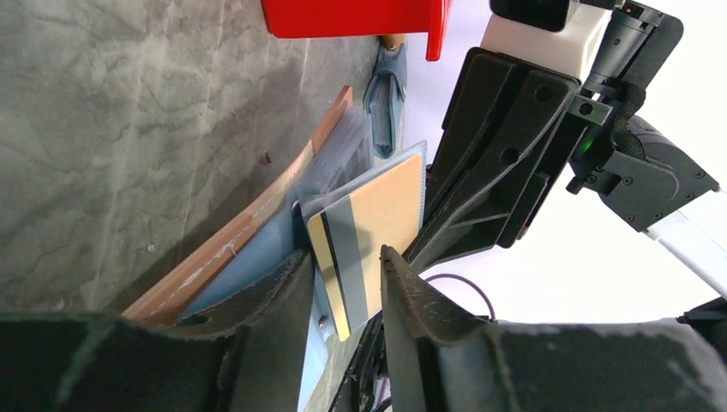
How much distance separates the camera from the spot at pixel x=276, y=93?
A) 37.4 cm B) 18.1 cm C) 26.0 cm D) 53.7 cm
B
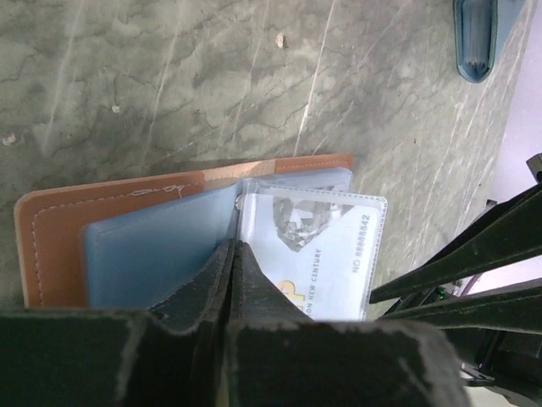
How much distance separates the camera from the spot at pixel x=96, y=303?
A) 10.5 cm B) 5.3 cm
A
